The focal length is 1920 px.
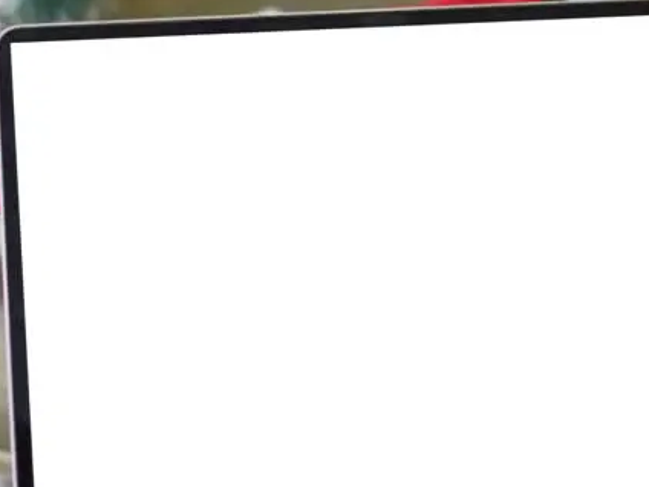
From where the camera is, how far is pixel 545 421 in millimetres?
1004

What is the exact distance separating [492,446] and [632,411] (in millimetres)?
76

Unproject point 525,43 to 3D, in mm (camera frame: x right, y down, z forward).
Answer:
(109, -109, 1044)

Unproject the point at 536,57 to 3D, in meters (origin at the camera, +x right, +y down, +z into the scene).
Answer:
(0.12, -0.10, 1.04)

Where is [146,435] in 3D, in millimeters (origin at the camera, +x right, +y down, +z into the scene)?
(-91, 98, 983)

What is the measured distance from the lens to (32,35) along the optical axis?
40.0 inches

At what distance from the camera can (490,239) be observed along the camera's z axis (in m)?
1.03

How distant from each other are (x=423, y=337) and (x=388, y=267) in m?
0.04

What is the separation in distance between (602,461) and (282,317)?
182mm

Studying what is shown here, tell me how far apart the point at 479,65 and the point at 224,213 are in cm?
16

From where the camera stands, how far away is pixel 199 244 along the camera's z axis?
1017 mm

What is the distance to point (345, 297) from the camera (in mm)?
1021

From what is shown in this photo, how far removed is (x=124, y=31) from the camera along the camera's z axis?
103 centimetres

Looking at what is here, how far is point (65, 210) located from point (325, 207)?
14 centimetres

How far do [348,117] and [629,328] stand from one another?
188mm

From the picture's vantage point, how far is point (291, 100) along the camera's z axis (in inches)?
40.8

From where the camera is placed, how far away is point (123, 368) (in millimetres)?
991

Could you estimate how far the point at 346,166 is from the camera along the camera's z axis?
3.38 feet
